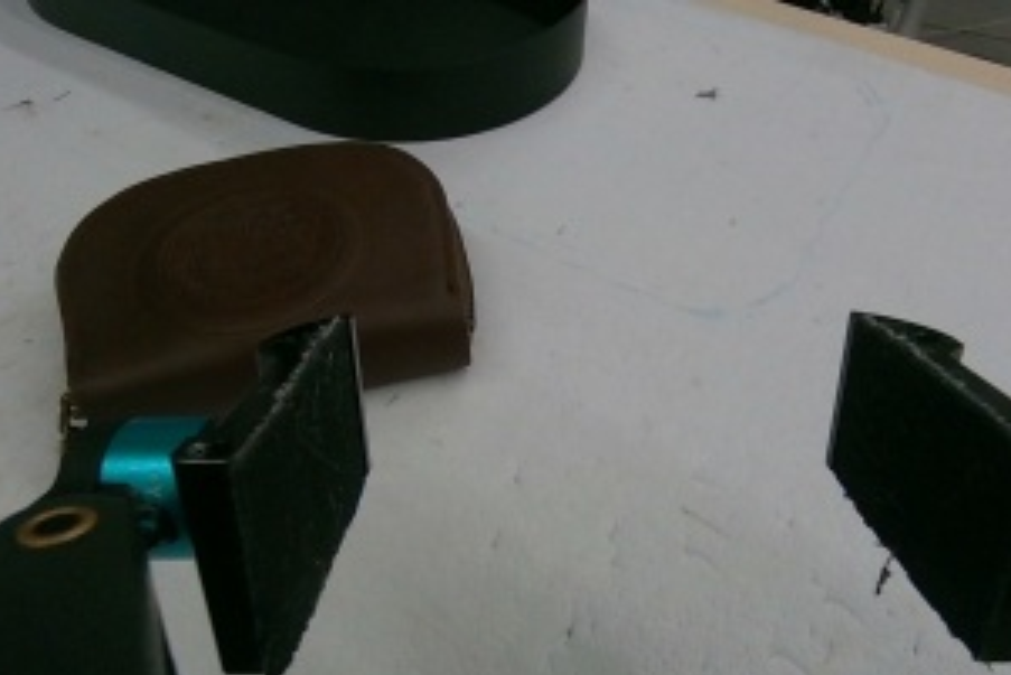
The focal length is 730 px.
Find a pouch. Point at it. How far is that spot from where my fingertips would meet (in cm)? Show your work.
Where the fingertips would meet: at (597, 444), depth: about 11.2 cm
Pouch: at (267, 266), depth: about 19.0 cm
Forward = object depth - fingertip depth = 19.0 - 11.2 = 7.8 cm
Right of the fingertips: about -8.0 cm
Down from the fingertips: about -4.2 cm
Straight-line distance = sqrt(forward^2 + right^2 + down^2) = sqrt(7.8^2 + (-8.0)^2 + (-4.2)^2) = 11.9 cm
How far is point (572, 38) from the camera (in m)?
0.291
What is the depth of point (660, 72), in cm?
31.8
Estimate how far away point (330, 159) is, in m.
0.220
